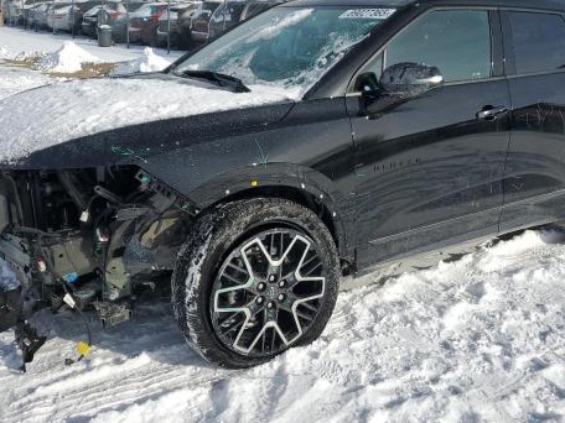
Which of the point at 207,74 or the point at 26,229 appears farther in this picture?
the point at 207,74

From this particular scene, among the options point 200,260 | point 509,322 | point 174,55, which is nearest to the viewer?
point 200,260

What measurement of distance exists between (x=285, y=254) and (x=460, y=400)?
105cm

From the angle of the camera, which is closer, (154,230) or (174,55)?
(154,230)

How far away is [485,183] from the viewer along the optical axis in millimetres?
3749

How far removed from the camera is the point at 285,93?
3.21 metres

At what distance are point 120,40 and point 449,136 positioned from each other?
838 inches

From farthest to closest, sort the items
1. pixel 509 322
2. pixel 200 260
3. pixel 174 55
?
pixel 174 55, pixel 509 322, pixel 200 260

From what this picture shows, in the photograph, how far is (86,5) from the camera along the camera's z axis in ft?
84.7

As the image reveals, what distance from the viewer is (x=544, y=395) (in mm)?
2816

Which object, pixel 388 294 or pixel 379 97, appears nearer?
pixel 379 97

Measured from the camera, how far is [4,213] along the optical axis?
2965mm

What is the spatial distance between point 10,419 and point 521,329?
262 centimetres

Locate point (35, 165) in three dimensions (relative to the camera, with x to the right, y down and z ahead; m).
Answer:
(-1.07, -0.20, 2.70)

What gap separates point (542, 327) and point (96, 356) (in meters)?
2.44

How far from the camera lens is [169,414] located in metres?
2.74

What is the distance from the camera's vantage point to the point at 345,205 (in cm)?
319

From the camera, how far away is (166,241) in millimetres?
2938

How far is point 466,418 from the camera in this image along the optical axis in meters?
2.65

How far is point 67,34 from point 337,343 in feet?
93.5

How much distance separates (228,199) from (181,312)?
0.57m

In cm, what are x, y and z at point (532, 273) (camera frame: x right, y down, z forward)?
(170, 43, 412)

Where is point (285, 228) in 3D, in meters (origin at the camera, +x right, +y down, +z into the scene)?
(0.02, 0.08, 3.02)
